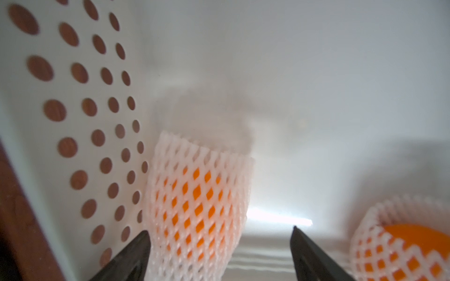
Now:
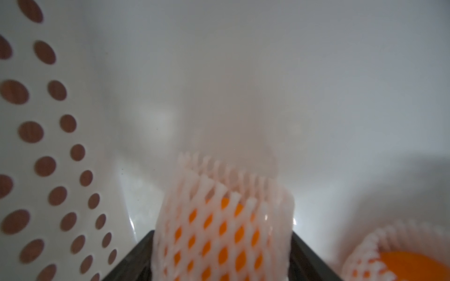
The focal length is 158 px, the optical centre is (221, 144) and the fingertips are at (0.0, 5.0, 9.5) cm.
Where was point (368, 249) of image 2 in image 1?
[369, 219]
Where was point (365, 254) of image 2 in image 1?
[367, 223]
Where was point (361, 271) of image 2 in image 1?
[365, 238]
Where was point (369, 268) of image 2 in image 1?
[370, 234]
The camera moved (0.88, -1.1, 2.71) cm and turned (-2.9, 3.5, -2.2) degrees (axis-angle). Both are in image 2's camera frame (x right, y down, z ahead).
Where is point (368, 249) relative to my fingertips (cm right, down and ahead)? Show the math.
Match in image 1: (369, 219)
Lens distortion: small
Corrected for the turn = (369, 219) rotated by (2.9, -3.5, 2.2) degrees = (346, 211)
Shift in y = 211 - 249 = -38 px
Pixels from centre = 211 - 144 = 67 px
Depth = (focal length * move down - pixels from centre * move ahead) / shift = (158 * (-1.1) - 67 * 2.71) / (-38) = (-173.8 - 181.57) / (-38) = -355.37 / (-38) = 9.4 cm
Right of the camera: about 8.8 cm
Down from the camera: about 5.9 cm
From the fingertips = (right, down, depth) - fingertips = (8.8, 5.9, 9.4) - (0.0, 5.0, 9.5) = (8.8, 0.9, -0.1) cm
Between the fingers? no
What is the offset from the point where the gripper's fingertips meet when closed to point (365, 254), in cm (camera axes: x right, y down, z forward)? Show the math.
Match in image 1: (367, 223)
Lens distortion: small
Corrected for the turn = (367, 223) rotated by (2.9, -3.5, 2.2) degrees = (344, 214)
Shift in y = 214 - 254 = -40 px
Pixels from centre = 214 - 144 = 70 px
Depth = (focal length * move down - pixels from centre * move ahead) / shift = (158 * (-1.1) - 70 * 2.71) / (-40) = (-173.8 - 189.7) / (-40) = -363.5 / (-40) = 9.1 cm
Right of the camera: about 8.4 cm
Down from the camera: about 5.9 cm
From the fingertips = (right, down, depth) - fingertips = (8.4, 5.9, 9.1) - (0.0, 5.0, 9.5) = (8.4, 0.9, -0.4) cm
Between the fingers? no
